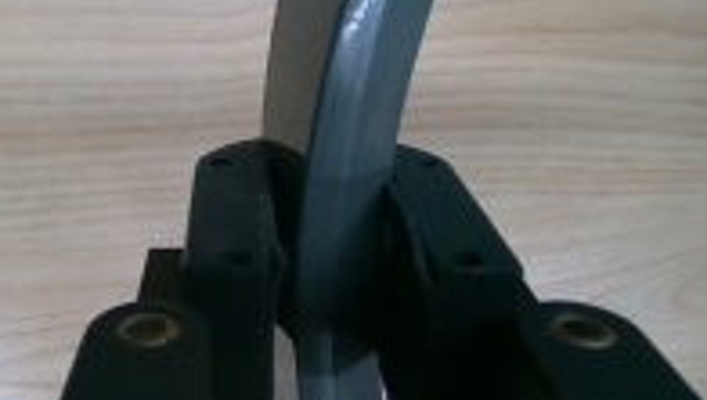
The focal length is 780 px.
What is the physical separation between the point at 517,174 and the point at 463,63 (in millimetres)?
50

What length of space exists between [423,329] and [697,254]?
0.315 metres

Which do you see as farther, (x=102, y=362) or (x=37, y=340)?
(x=37, y=340)

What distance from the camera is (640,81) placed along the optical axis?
343 millimetres

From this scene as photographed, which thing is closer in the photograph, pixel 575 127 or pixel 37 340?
pixel 37 340

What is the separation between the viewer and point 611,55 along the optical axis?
0.336 m

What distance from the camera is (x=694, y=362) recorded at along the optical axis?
14.45 inches

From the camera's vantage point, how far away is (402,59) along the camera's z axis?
3.39 inches

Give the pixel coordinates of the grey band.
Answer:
(340, 221)

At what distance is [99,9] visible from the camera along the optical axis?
0.250 m

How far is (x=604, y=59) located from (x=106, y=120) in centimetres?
20.3

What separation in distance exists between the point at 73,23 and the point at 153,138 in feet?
0.153

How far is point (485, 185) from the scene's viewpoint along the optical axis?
31.6 centimetres

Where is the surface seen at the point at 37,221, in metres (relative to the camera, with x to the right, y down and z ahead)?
(-0.105, 0.007, 0.247)

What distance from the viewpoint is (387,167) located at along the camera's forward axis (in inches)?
3.59

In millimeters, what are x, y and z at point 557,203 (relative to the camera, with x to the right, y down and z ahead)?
(80, 1, 331)

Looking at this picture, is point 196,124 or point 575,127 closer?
point 196,124

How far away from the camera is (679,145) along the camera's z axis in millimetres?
354
